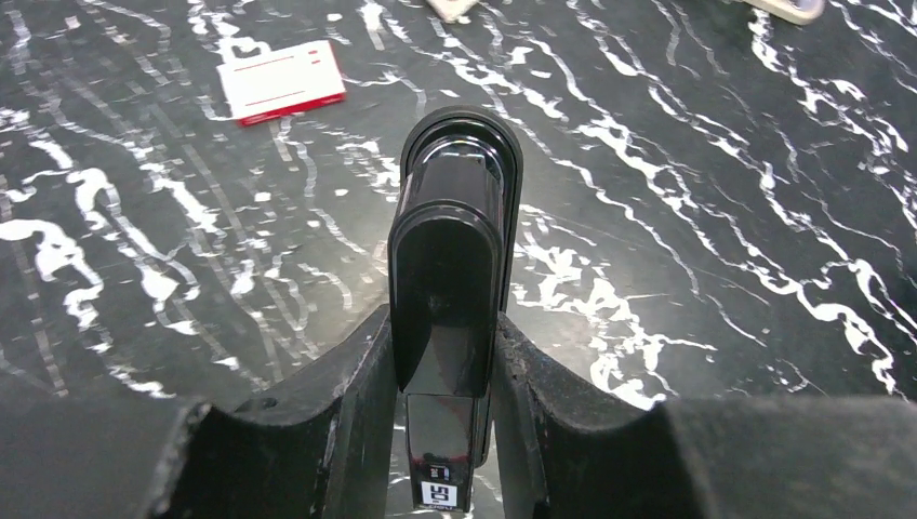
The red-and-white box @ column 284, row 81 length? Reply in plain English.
My estimate is 71mm.
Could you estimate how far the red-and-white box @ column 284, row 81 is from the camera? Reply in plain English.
Roughly 296mm.
